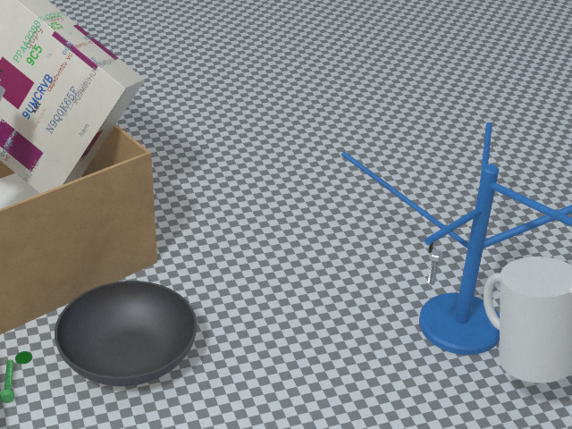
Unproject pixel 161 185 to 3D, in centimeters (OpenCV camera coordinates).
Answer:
(-17.8, -4.2, 140.7)

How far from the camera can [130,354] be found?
113.2cm

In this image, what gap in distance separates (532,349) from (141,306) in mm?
460

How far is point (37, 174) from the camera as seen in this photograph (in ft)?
3.95

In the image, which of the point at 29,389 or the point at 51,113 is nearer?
the point at 29,389

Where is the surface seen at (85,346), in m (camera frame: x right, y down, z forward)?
(-0.231, 0.152, 1.134)

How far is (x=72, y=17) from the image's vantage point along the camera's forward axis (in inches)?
71.81

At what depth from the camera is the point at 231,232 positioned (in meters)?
1.33

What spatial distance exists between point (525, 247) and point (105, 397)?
59.4cm

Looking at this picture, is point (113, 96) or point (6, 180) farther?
point (6, 180)

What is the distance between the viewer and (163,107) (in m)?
1.58

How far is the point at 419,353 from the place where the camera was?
3.791 feet

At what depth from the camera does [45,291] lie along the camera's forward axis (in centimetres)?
116.7

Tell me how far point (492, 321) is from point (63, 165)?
538 millimetres

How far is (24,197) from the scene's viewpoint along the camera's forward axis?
1.25 m

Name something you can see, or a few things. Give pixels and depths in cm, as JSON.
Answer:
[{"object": "mug", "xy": [534, 318], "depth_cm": 98.1}]

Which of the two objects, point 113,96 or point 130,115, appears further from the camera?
point 130,115

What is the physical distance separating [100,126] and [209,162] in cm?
31.8
